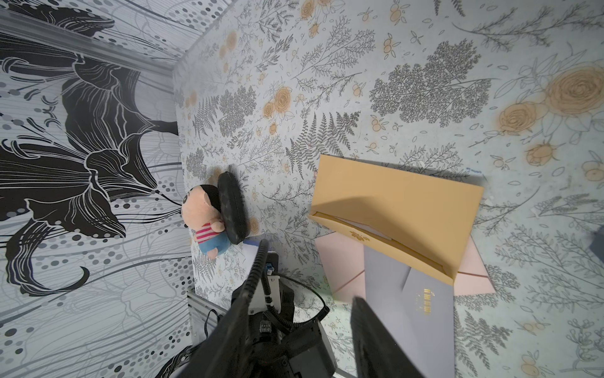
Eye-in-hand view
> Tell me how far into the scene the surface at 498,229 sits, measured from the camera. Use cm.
23.0 centimetres
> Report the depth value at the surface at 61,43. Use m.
0.549 metres
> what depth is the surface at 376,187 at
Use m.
0.301 metres
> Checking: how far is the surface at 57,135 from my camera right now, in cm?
54.0 centimetres
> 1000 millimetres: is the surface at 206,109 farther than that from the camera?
No
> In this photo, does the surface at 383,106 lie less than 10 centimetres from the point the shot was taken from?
No
